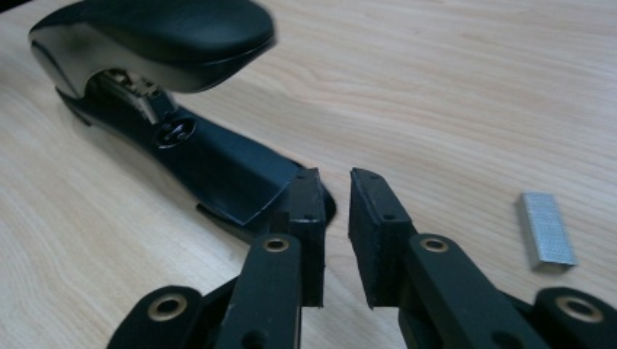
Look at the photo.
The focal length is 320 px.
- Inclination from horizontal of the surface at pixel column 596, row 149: 0 deg
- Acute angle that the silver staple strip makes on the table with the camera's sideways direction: 81 deg
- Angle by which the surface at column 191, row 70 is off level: 86 deg
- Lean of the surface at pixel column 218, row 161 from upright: 88 deg
